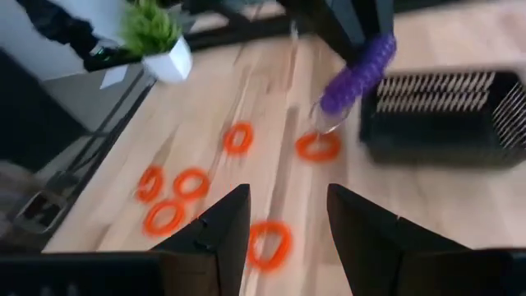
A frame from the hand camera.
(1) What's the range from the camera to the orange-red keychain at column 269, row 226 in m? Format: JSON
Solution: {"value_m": 0.295}
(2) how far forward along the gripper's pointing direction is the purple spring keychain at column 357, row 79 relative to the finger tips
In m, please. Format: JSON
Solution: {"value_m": 0.016}
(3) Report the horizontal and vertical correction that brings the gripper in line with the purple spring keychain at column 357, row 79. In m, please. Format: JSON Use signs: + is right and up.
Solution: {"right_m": 0.026, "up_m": 0.044}
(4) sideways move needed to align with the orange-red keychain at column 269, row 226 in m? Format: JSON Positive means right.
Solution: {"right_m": -0.009}
